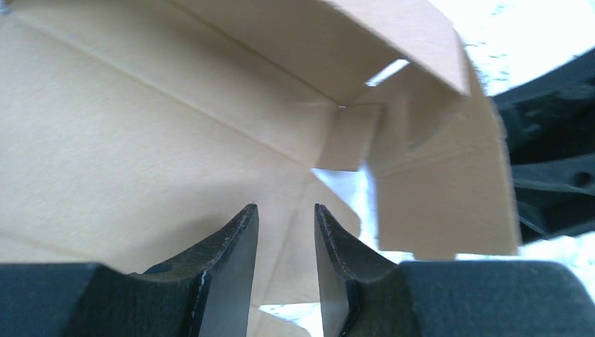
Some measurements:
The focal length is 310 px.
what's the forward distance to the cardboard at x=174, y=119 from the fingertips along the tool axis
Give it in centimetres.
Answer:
4.9
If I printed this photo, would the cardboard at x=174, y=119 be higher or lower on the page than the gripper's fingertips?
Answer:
higher
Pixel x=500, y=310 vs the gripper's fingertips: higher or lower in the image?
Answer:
lower
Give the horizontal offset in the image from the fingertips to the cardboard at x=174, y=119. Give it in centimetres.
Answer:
left by 6.2
